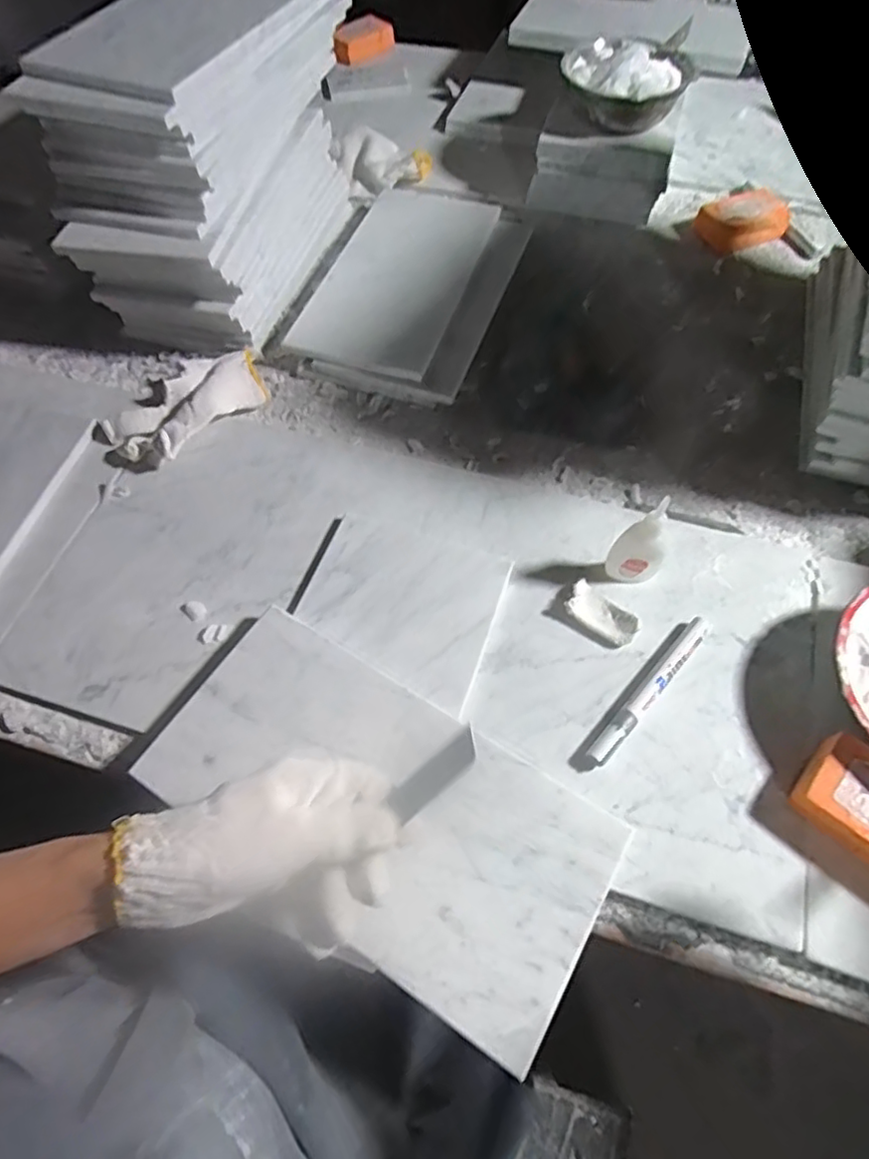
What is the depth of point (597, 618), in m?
0.475
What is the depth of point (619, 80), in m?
0.690
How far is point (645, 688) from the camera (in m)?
0.443
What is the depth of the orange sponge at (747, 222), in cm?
74.2
